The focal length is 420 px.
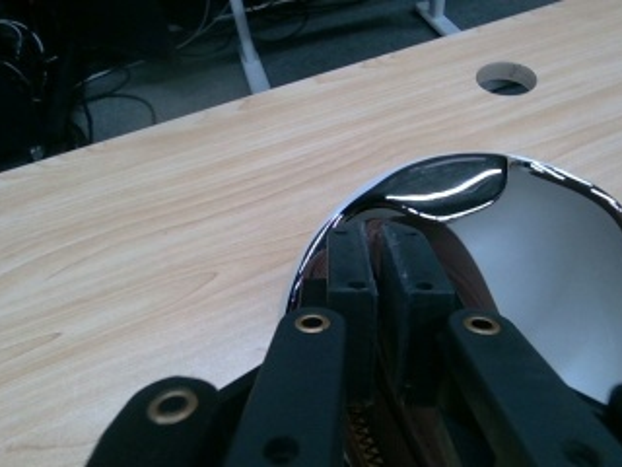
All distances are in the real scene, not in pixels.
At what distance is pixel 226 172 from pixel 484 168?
0.228m

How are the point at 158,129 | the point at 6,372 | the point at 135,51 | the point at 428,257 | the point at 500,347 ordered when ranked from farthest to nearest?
the point at 135,51, the point at 158,129, the point at 6,372, the point at 428,257, the point at 500,347

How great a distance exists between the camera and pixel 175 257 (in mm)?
284

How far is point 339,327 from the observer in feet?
0.231

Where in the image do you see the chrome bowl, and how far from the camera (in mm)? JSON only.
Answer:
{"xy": [502, 242], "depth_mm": 173}

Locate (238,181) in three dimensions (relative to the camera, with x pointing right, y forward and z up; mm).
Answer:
(-54, 320, 39)

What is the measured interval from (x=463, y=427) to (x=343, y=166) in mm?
263

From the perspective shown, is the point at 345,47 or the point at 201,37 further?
the point at 201,37

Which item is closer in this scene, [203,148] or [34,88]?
[203,148]

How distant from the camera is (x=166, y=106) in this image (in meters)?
1.564

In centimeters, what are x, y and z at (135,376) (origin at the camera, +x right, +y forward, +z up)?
(-9.7, 23.8, -7.9)

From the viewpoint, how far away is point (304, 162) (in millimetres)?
324

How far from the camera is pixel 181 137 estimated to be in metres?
0.361

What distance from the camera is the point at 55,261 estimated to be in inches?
11.66

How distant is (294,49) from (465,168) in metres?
1.720

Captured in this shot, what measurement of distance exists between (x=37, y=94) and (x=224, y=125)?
1.362 m

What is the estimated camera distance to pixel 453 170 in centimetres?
13.8

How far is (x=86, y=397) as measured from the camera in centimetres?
23.4
